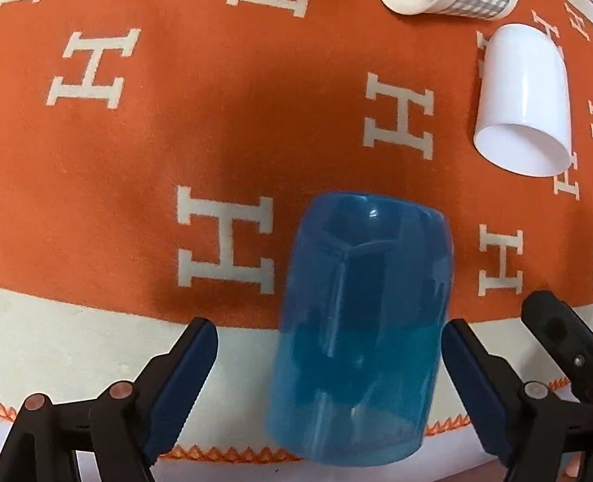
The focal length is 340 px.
How much distance separates the camera from the white cup located at (525, 103)?
[A] 14 centimeters
[B] 9 centimeters
[C] 5 centimeters
=> A
The blue cup located at (361, 338) is less than 30 centimeters from camera, true?
[A] No
[B] Yes
=> B
I want to know how far pixel (208, 236) is from the camera.
[A] 31 centimeters
[B] 15 centimeters
=> B
Does the gap between the lens and pixel (378, 403) exceed 8 centimeters?
[A] Yes
[B] No
=> A
Find which of pixel (281, 279) and pixel (592, 163) lies farther from the camera.
[A] pixel (281, 279)
[B] pixel (592, 163)
=> B
what's the real distance the blue cup located at (361, 338) to pixel (208, 236)
[A] 15 centimeters
[B] 28 centimeters
[C] 51 centimeters
[D] 9 centimeters
=> D
If you stretched a string from pixel (80, 258) straight to the white cup located at (525, 103), how long would it be?
[A] 25 centimeters
[B] 14 centimeters
=> A
